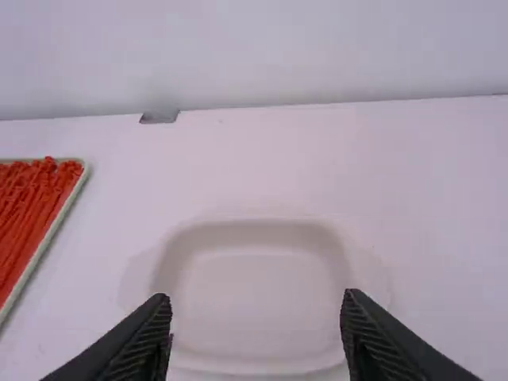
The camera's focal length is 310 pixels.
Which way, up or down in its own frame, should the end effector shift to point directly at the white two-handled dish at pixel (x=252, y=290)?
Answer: down
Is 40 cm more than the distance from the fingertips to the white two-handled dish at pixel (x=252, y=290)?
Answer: yes
